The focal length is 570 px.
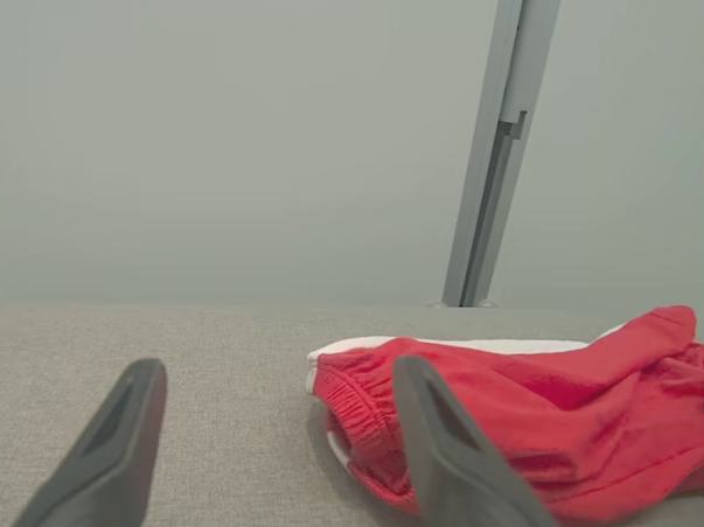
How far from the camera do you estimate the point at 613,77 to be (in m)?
0.772

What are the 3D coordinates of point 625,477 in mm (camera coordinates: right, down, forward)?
(126, 99, 268)

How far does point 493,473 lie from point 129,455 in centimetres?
5.0

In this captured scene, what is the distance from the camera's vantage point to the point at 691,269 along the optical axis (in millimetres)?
881

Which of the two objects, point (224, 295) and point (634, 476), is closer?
point (634, 476)

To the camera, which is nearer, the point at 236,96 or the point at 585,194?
the point at 236,96

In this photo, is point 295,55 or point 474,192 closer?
point 295,55

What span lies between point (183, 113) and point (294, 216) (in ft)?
0.585

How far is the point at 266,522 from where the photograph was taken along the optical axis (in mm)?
241

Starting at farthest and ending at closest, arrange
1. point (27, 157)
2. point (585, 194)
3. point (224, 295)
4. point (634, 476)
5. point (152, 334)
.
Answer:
1. point (585, 194)
2. point (224, 295)
3. point (27, 157)
4. point (152, 334)
5. point (634, 476)

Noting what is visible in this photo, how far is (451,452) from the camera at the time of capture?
0.258ft

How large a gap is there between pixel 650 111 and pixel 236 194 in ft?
1.756

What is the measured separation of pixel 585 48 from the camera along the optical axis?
755 mm

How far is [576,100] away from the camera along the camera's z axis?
77.4 centimetres

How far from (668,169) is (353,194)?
42.5cm

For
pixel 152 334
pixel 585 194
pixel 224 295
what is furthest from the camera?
pixel 585 194

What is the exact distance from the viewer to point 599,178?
0.814m

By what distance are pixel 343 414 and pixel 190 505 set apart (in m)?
0.082

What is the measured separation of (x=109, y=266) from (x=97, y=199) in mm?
85

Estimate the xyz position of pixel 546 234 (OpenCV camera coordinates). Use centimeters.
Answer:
(26.2, -3.6, 83.0)

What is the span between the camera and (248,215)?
2.361 ft

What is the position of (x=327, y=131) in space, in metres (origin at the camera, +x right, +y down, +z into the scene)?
(-0.033, -0.156, 0.712)

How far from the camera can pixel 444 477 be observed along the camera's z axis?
77mm
